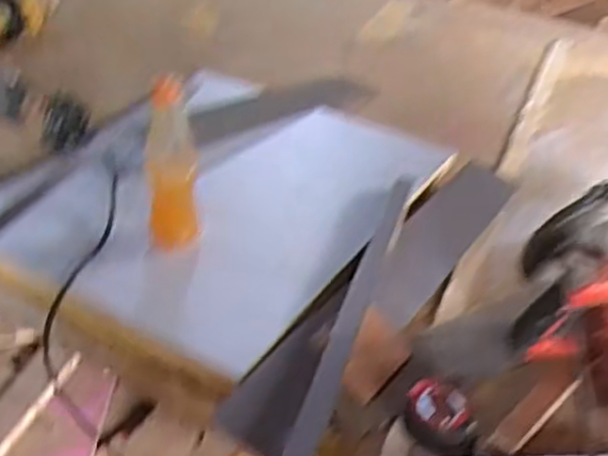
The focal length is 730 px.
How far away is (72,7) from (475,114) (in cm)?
86.2

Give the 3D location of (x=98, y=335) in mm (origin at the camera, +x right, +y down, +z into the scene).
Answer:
(-237, 125, 818)

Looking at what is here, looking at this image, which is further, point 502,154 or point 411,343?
point 502,154

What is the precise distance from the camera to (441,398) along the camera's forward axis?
0.686 meters

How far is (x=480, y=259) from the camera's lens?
906 mm

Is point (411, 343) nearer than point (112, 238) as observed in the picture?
Yes

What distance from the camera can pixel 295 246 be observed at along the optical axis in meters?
0.943

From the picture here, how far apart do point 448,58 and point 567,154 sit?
0.389m

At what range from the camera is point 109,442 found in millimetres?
1458

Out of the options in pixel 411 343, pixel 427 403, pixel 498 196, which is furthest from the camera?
pixel 498 196

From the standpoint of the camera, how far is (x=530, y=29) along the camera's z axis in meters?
1.558

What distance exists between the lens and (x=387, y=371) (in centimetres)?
75.9

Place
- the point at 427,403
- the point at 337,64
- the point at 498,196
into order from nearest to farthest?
the point at 427,403, the point at 498,196, the point at 337,64

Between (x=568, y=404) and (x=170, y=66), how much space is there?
3.092 feet

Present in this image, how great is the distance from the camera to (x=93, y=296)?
81.5 centimetres

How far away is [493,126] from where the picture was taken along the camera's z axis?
1199 mm

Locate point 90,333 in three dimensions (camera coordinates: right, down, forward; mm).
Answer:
(-249, 122, 824)

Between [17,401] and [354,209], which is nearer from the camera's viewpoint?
[354,209]

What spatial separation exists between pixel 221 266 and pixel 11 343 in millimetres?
909

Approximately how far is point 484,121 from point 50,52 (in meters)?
0.801

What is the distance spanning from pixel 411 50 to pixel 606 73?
1.170ft

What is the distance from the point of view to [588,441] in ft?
2.290

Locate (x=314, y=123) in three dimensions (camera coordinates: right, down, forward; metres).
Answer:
(0.014, -0.159, 1.162)
